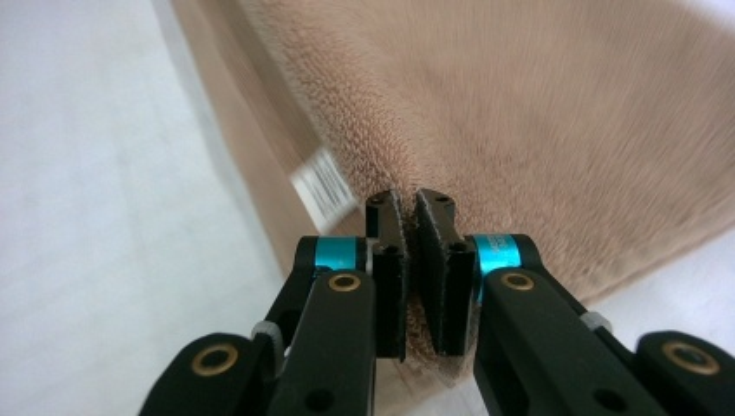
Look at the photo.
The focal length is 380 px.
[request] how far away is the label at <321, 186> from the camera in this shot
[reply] 143 mm from the camera.
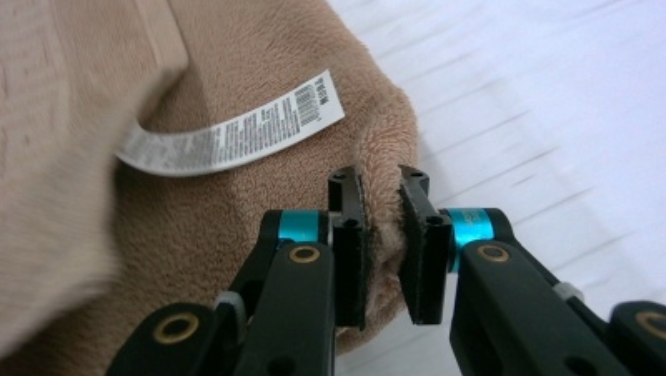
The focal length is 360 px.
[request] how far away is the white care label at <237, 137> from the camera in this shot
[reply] 158 mm from the camera.
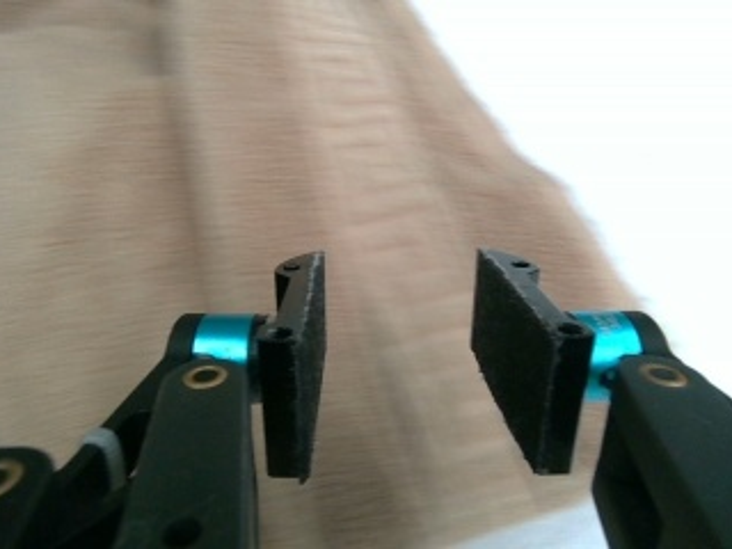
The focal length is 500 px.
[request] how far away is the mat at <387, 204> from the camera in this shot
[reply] 217 mm from the camera.
